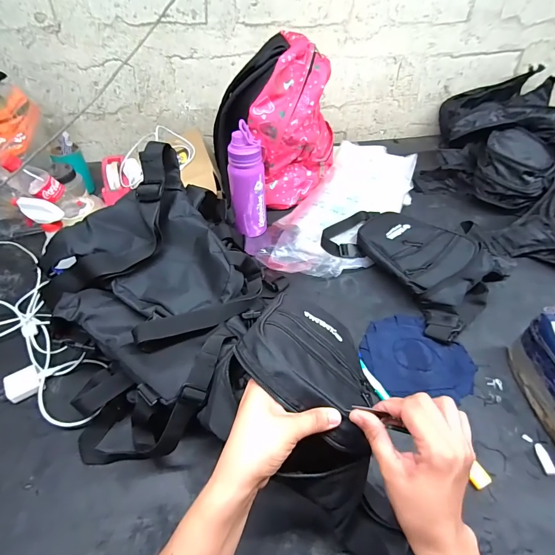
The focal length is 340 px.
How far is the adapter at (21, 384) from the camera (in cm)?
52.9
